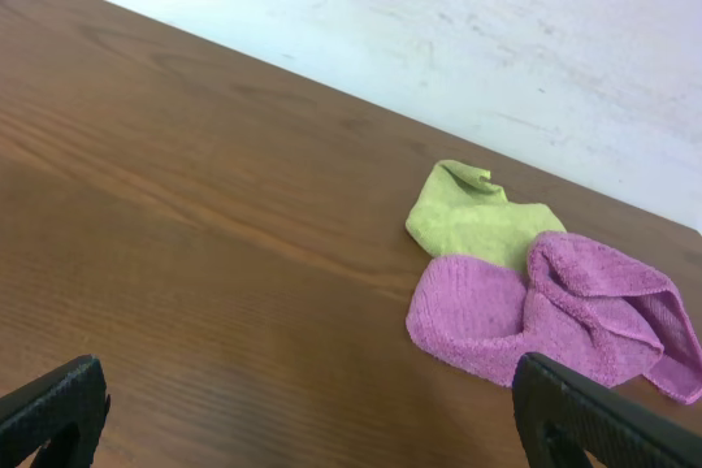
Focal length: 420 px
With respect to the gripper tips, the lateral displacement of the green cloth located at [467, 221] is 14.8 centimetres right.
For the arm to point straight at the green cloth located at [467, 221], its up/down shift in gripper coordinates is 7.9 centimetres down.
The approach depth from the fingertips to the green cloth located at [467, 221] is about 28.2 centimetres.
